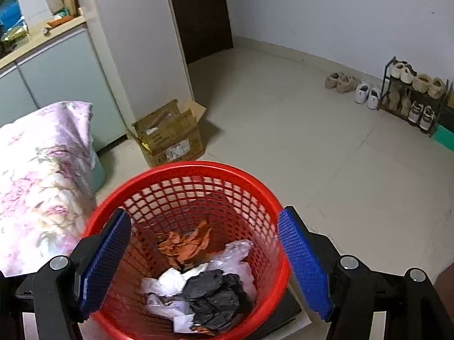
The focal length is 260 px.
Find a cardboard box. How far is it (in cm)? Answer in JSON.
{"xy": [168, 135], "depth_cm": 110.7}
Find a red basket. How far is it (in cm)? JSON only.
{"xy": [173, 197], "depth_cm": 30.8}
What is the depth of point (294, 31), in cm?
178.1
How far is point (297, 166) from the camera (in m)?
1.116
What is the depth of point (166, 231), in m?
0.322
